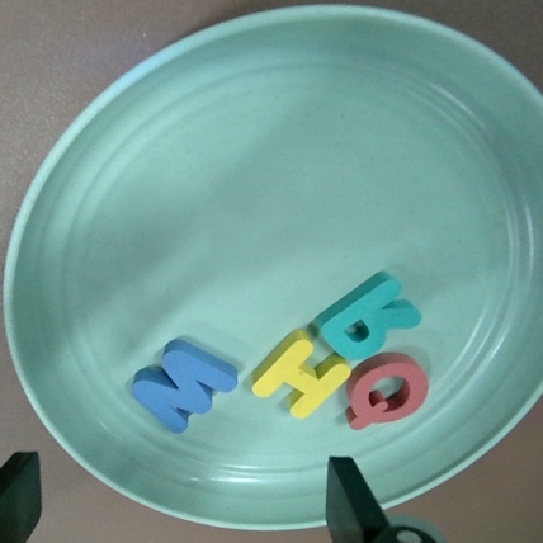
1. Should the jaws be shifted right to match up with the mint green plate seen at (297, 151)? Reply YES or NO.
YES
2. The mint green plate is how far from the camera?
about 16.4 centimetres
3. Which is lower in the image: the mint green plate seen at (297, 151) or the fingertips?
the fingertips
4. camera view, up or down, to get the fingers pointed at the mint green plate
up
